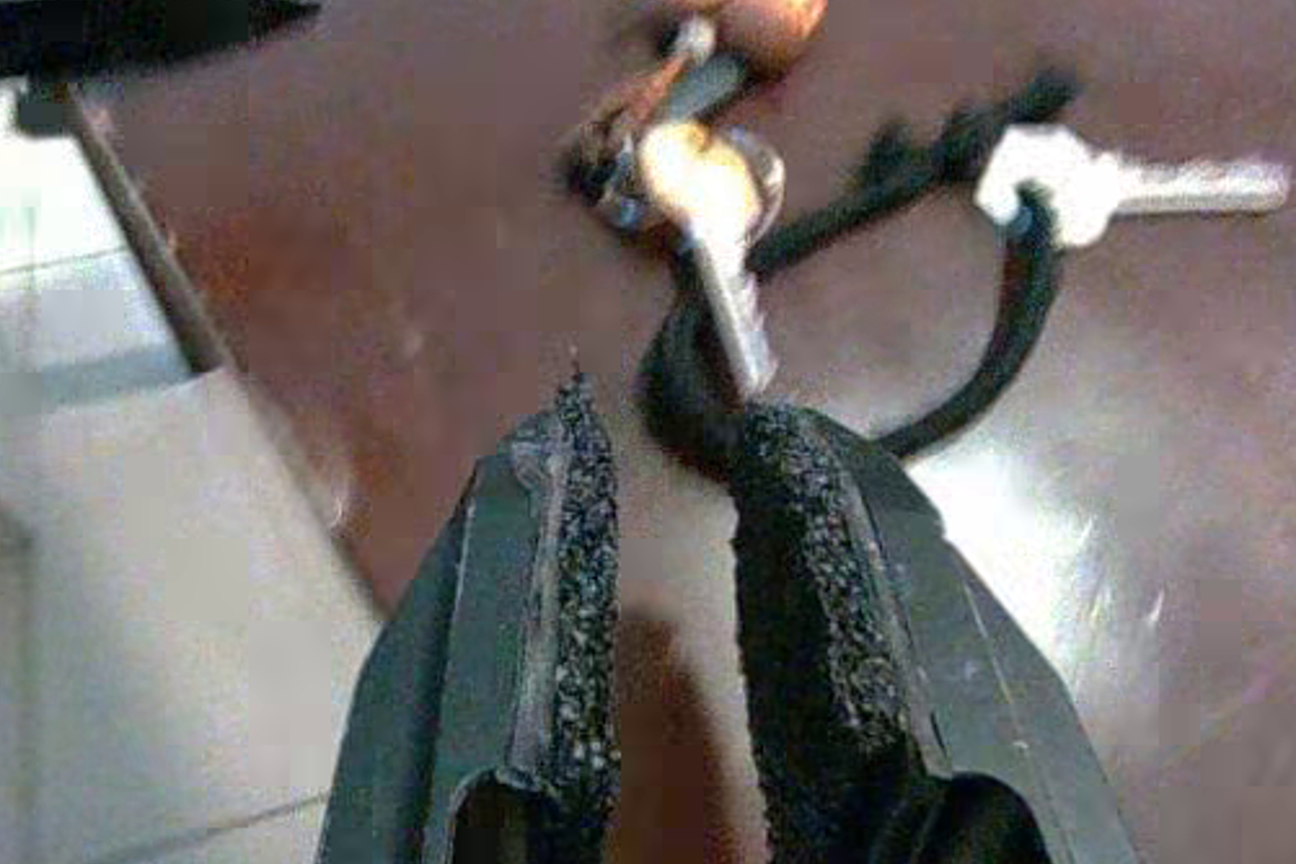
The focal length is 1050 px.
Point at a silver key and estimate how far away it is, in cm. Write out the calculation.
Location: (1087, 182)
Opposite edges: (984, 174), (1229, 214)
Apparent size = sqrt((1229 - 984)^2 + (214 - 174)^2) = 248 px
Physical size ≈ 4.5 cm
Distance from the camera = focal length * physical size / apparent size = 1050 * 4.5 / 248 = 19.1 cm
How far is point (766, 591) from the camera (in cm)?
9.1
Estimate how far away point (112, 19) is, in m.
0.11
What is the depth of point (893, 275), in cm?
16.7
